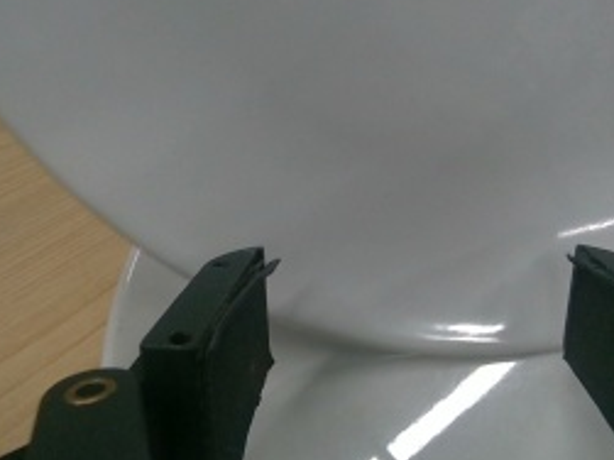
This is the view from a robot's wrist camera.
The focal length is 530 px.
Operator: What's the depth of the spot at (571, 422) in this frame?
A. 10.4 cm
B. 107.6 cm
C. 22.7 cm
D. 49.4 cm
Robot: A. 10.4 cm
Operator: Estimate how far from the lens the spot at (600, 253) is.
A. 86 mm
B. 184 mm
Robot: A. 86 mm
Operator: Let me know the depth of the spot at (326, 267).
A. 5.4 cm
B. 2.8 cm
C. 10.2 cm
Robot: C. 10.2 cm
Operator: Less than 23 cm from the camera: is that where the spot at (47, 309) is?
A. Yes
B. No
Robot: A. Yes
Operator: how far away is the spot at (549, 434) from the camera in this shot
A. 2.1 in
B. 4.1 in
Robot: B. 4.1 in
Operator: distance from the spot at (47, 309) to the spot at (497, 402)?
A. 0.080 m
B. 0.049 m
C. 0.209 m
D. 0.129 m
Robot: D. 0.129 m
